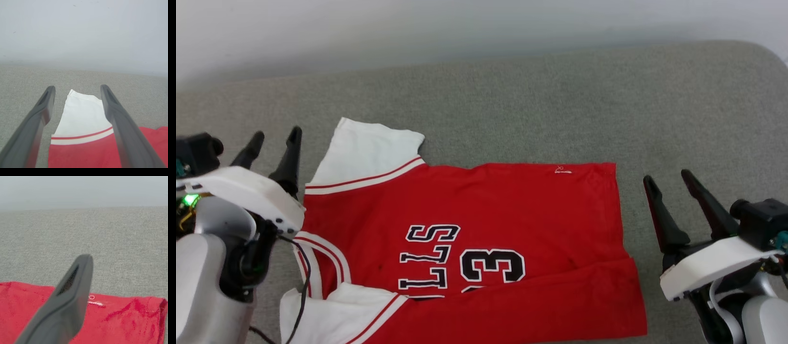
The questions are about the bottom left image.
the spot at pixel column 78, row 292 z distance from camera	9.0 centimetres
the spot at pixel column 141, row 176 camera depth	54.9 centimetres
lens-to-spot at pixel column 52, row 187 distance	64.4 centimetres
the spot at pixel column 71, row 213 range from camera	46.9 centimetres
